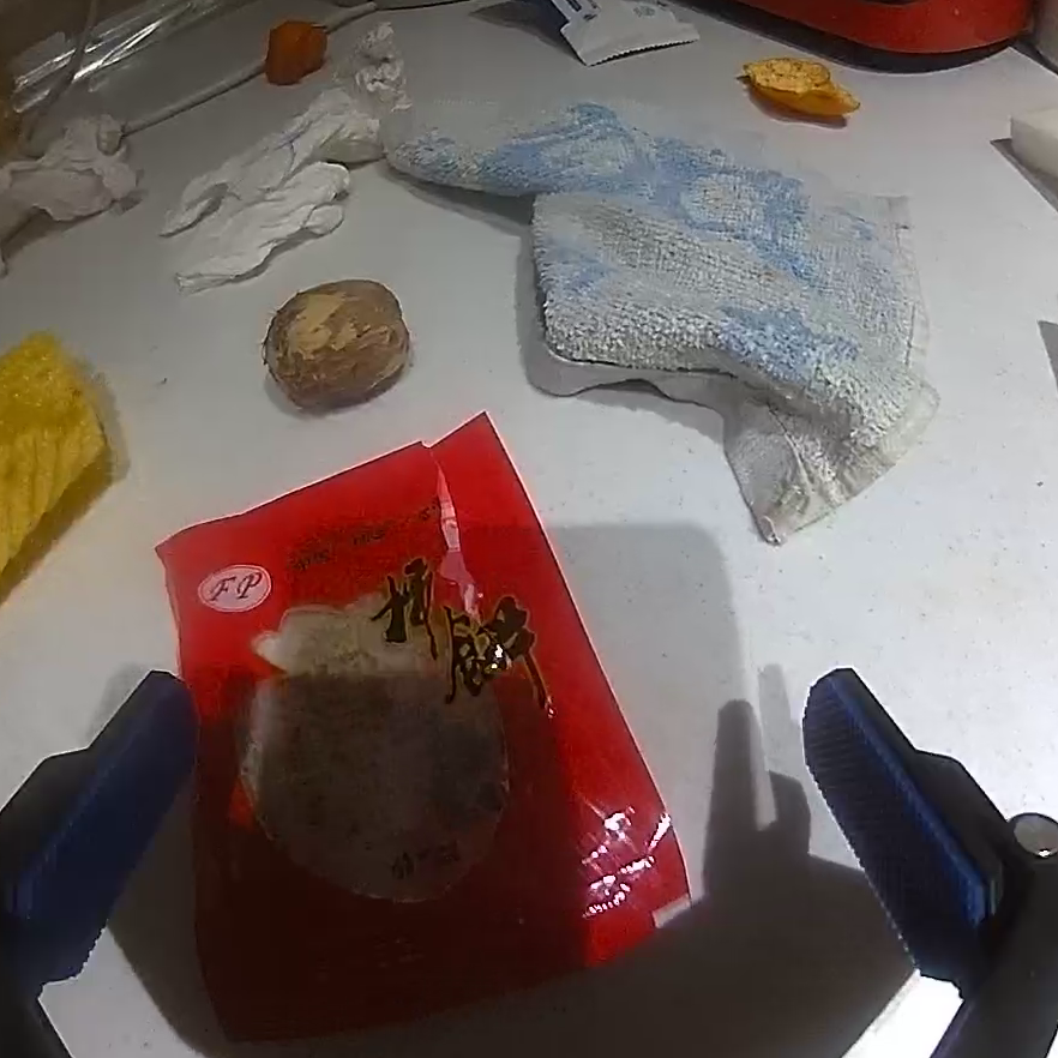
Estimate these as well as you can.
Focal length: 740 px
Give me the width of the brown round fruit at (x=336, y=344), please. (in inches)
1.4 in
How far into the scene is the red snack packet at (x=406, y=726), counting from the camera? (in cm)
13.1 cm
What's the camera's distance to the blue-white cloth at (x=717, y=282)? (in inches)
6.2 in
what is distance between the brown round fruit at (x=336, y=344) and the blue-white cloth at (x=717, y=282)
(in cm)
8.8 cm
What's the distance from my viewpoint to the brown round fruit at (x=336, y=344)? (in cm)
16.8 cm
